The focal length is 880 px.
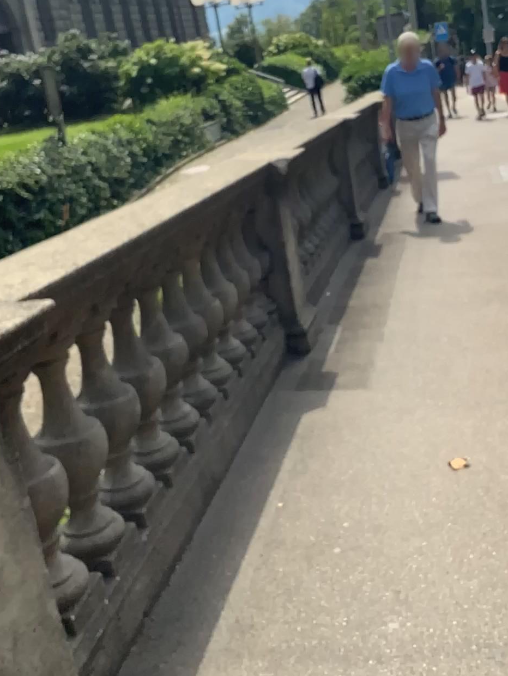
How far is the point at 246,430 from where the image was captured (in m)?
3.72

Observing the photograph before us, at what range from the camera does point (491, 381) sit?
3.86m

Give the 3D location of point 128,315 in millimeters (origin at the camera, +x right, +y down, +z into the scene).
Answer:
(-387, -70, 2744)

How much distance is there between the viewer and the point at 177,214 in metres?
2.96

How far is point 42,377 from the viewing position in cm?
219

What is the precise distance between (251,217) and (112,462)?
6.20 feet

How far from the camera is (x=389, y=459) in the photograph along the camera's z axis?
3298 mm

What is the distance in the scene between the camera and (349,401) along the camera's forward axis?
3.89 m

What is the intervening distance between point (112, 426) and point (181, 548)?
1.66ft

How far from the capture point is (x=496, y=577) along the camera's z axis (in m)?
2.50

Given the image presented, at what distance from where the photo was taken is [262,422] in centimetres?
380

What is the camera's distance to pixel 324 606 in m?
2.48

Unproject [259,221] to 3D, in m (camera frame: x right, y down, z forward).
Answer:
(0.03, -0.58, 4.37)

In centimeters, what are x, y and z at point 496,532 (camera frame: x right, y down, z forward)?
(74, 59, 272)
